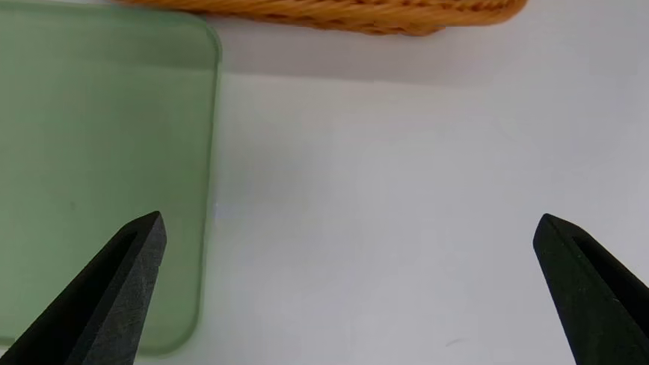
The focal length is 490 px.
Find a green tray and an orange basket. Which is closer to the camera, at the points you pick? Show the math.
Green tray: at (18, 111), depth ≈ 38.0 cm
Orange basket: at (370, 6), depth ≈ 30.6 cm
Comparison: 30.6 < 38.0
Closer: orange basket
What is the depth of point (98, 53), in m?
0.39
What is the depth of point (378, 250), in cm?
38.7
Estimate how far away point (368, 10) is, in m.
0.31
